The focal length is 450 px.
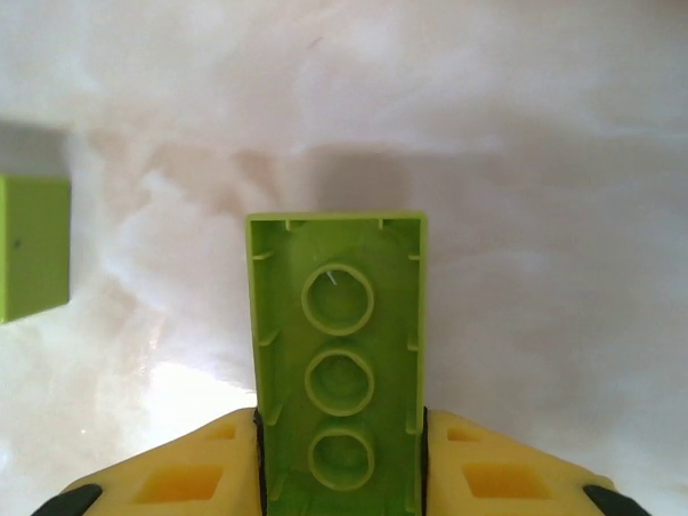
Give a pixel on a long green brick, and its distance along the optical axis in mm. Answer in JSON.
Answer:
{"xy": [336, 354], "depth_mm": 81}

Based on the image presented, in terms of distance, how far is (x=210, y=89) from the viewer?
0.333 feet

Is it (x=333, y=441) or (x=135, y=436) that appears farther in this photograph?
(x=135, y=436)

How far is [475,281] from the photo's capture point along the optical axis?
10.0 cm

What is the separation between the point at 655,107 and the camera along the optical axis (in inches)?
3.62

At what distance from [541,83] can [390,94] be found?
3.1 cm

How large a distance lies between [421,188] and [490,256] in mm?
21

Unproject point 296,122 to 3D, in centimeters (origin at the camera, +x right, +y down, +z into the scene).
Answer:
(-1.1, -3.0, 10.0)

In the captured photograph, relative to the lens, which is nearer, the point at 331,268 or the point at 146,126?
the point at 331,268

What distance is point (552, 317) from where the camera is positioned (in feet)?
0.33

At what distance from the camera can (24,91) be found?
107 mm

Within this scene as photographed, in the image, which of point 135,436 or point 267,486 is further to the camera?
point 135,436

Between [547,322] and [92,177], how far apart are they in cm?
11.1

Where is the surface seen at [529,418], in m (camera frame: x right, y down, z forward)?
(0.043, 0.037, 0.103)

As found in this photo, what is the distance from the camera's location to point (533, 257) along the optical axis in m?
0.10

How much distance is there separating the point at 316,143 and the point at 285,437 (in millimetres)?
63

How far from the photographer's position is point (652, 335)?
98mm

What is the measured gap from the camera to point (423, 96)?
0.317 ft
